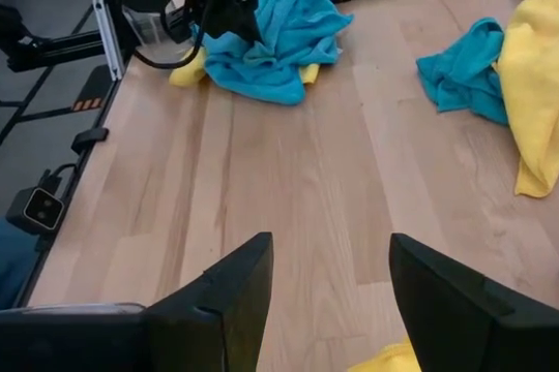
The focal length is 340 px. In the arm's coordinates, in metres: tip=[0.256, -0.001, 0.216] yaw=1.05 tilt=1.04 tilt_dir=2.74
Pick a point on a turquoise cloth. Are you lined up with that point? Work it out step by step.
Turquoise cloth: pixel (459, 76)
Going straight down, the gripper lands at: (370, 370)
Error right in the image ≈ 0.148 m
Error up in the image ≈ 0.314 m
Image right, in the arm's axes = (cos(yaw), sin(yaw)) = (cos(1.05), sin(1.05)) = (0.498, 0.867)
Image up, in the arm's axes = (-sin(yaw), cos(yaw)) = (-0.867, 0.498)
Move = error right · image right + error up · image up = 0.148 · (0.498, 0.867) + 0.314 · (-0.867, 0.498) = (-0.199, 0.285) m
Goal = tip + move = (0.256, -0.001) + (-0.199, 0.285) = (0.057, 0.284) m
Distance to move = √((-0.199)² + 0.285²) = 0.348 m
Lined up (within 0.02 m)? 0.348 ≥ 0.02, so no
